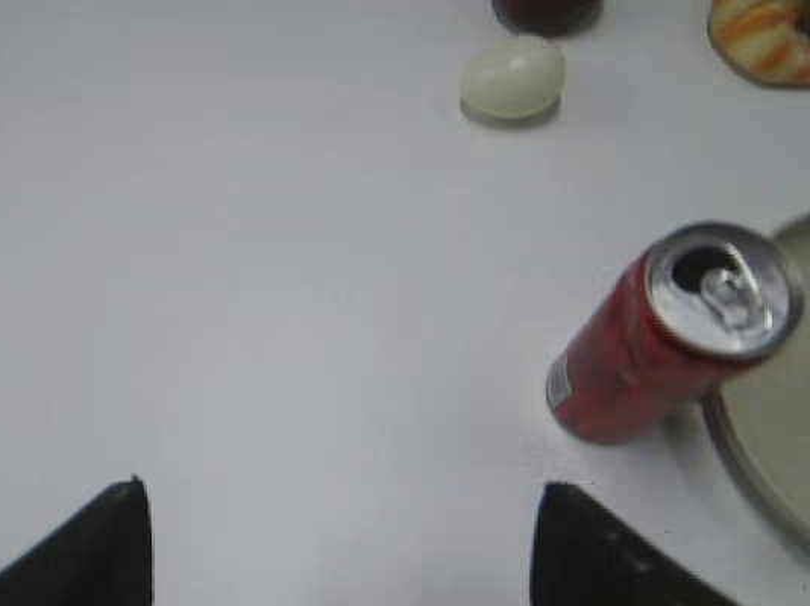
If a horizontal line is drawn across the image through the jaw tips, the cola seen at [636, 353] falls above it.
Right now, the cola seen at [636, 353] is 190 mm from the gripper tips.
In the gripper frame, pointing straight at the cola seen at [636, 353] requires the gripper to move down.
